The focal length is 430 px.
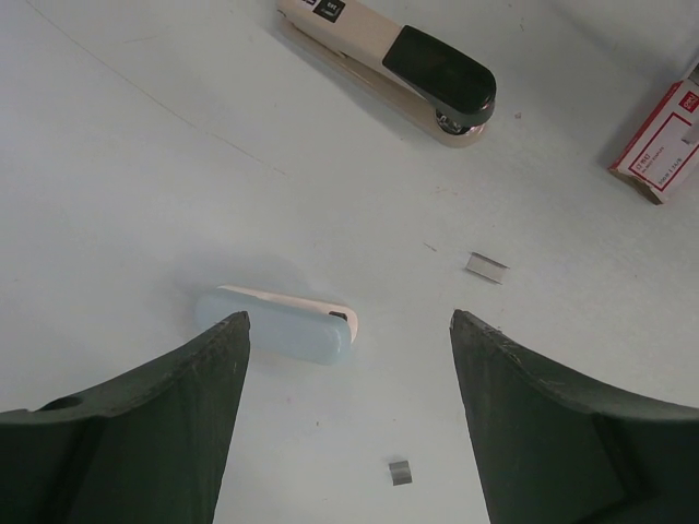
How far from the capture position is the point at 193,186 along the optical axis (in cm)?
30.3

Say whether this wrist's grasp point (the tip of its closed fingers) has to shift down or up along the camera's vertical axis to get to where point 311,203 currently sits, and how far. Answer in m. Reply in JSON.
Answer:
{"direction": "up", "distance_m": 0.061}

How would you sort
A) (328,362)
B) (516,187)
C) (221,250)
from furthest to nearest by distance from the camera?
(221,250)
(516,187)
(328,362)

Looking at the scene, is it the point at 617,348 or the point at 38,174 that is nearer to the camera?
the point at 617,348

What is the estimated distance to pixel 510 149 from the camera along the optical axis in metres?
0.283

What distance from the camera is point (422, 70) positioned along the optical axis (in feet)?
0.760

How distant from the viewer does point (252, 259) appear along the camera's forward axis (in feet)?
1.000

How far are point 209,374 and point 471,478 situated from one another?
267 millimetres

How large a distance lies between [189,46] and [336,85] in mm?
108

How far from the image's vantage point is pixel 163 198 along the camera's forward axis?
306 mm

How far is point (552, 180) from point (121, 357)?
13.16 inches

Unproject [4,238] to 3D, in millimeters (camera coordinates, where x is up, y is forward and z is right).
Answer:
(20, 319, -263)

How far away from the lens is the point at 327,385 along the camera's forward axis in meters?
0.309

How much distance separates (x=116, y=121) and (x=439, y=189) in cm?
23.5

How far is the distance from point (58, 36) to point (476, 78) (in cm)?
29.3

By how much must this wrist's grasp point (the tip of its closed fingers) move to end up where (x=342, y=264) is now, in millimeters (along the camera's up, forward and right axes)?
(18, 150, -6)

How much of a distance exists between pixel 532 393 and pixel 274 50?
0.285m

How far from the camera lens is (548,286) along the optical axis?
290 mm

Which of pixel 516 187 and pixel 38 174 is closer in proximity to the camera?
pixel 516 187

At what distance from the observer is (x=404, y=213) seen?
293mm

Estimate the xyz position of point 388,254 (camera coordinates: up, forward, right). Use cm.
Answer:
(0.7, 29.6, 2.4)

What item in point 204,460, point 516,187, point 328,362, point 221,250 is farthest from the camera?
point 221,250

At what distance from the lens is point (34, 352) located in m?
0.325

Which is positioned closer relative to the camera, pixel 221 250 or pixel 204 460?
pixel 204 460

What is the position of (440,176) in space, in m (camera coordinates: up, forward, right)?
(0.060, 0.289, 0.059)

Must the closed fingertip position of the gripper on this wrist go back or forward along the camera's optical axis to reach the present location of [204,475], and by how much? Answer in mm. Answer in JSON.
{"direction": "back", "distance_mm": 46}

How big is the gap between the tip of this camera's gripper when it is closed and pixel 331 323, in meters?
0.107
